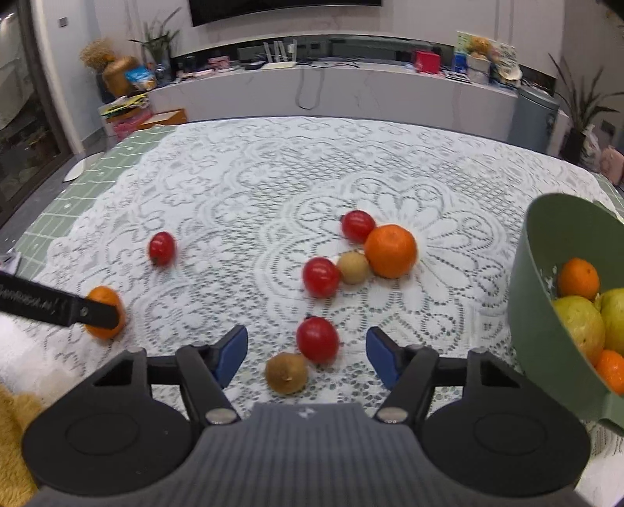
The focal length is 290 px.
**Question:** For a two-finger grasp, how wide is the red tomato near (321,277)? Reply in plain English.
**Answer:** Roughly 2.8 cm.

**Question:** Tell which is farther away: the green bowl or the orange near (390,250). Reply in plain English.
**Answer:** The orange is farther.

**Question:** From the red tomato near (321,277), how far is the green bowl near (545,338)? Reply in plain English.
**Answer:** The distance is about 16.0 cm.

